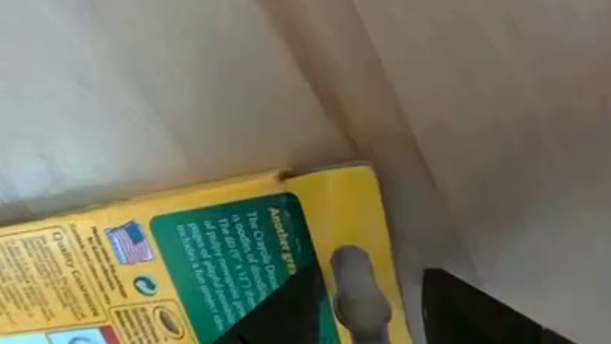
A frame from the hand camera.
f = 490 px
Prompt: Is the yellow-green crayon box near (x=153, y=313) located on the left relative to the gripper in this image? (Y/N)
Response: Y

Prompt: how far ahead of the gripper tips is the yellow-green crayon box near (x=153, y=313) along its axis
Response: ~0.8 centimetres

